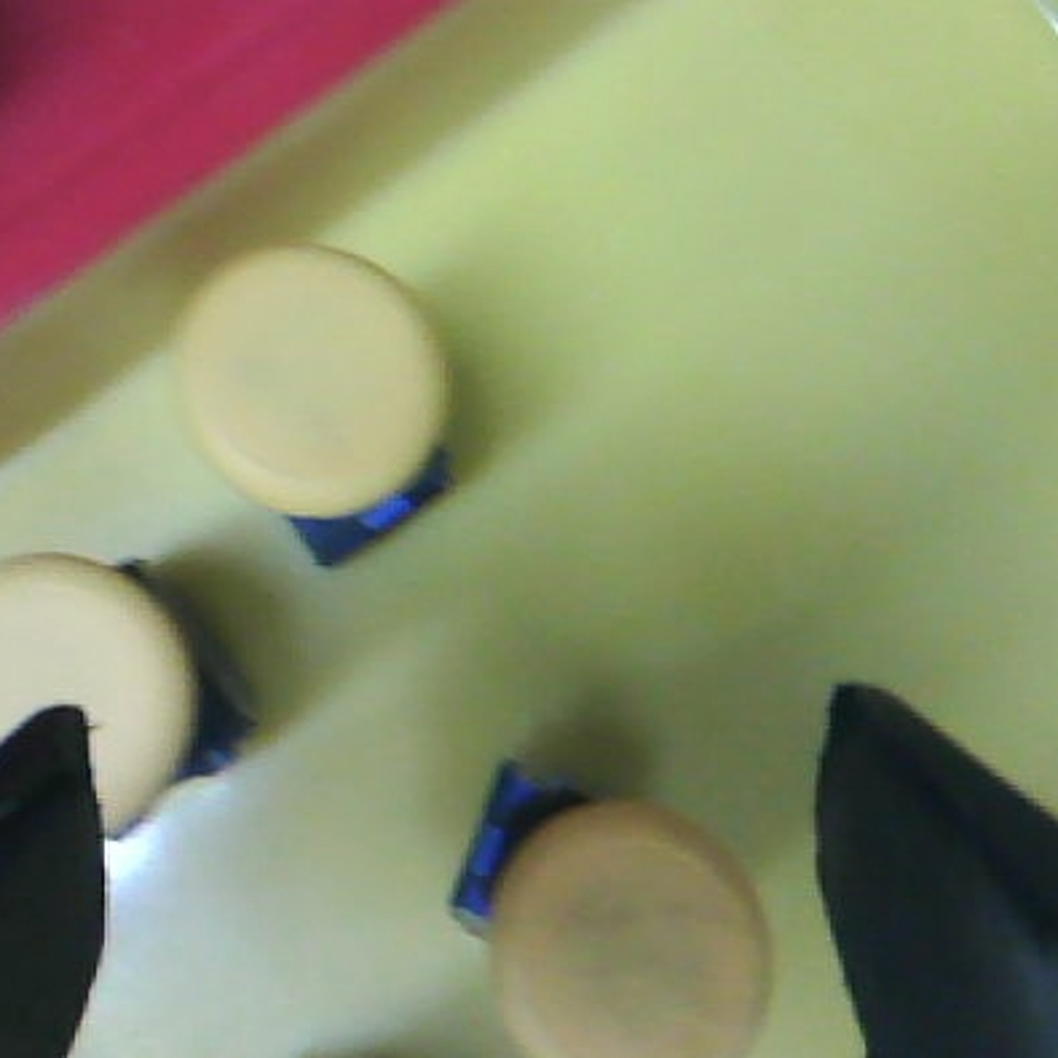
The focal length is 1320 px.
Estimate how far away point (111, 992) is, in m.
0.242
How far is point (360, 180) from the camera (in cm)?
26.2
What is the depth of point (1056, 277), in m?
0.270
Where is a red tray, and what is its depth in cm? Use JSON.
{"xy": [113, 65], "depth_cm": 26.9}
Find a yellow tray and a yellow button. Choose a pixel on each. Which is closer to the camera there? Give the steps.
Yellow tray: at (850, 202), depth ≈ 27.1 cm
Yellow button: at (309, 362), depth ≈ 18.5 cm
Depths: 18.5 < 27.1
Answer: yellow button
